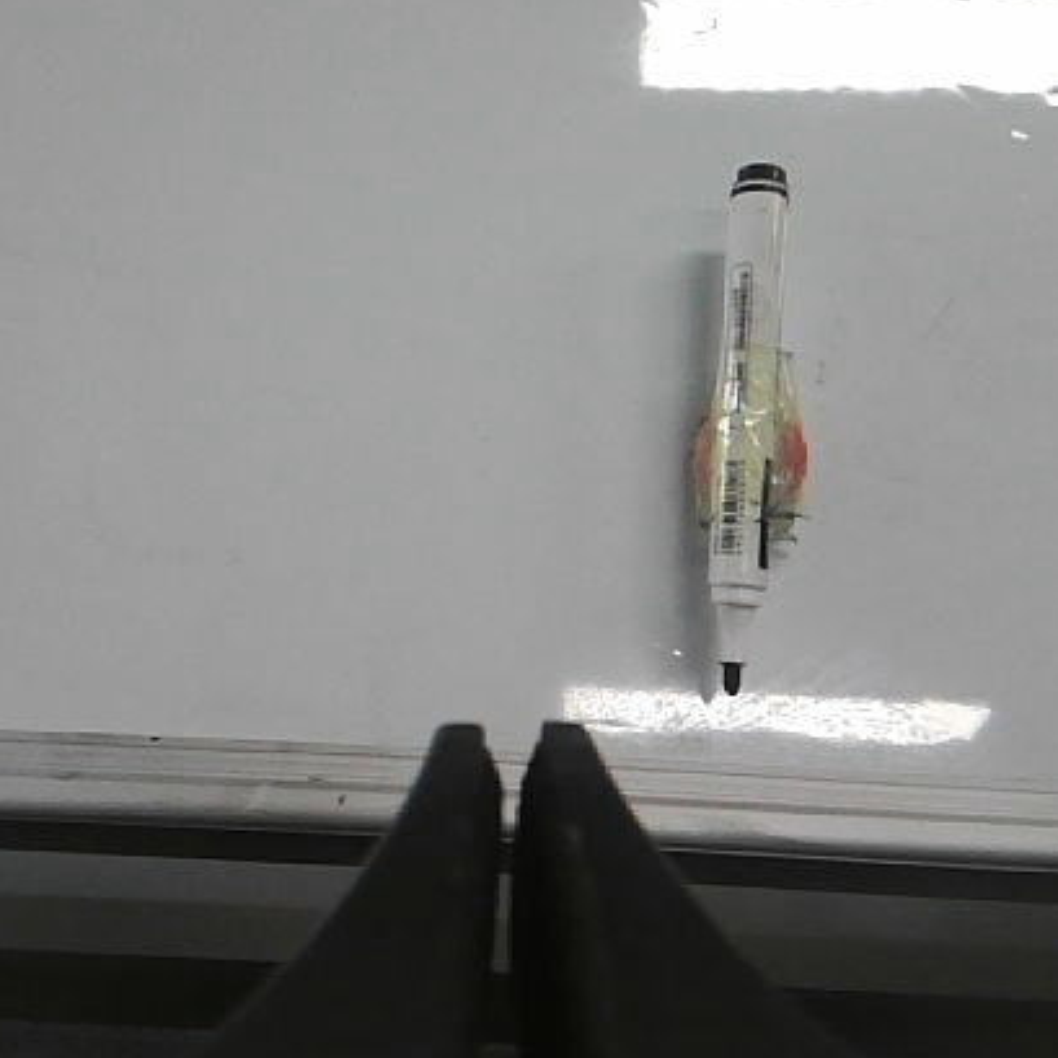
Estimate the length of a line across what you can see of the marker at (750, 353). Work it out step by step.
True size ≈ 13.7 cm
Edges: (730, 694), (762, 165)
Size in pixels = √((762 − 730)² + (694 − 165)²) = 530 px
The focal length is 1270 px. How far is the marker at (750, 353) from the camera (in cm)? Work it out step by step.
Depth = focal length × true size ÷ size in pixels = 1270 × 13.7 ÷ 530 = 32.8 cm
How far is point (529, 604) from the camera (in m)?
0.330
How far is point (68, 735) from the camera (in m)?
0.316
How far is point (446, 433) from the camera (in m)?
0.342
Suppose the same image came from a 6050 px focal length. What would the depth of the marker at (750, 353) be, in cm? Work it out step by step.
Depth = focal length × true size ÷ size in pixels = 6050 × 13.7 ÷ 530 = 156.4 cm
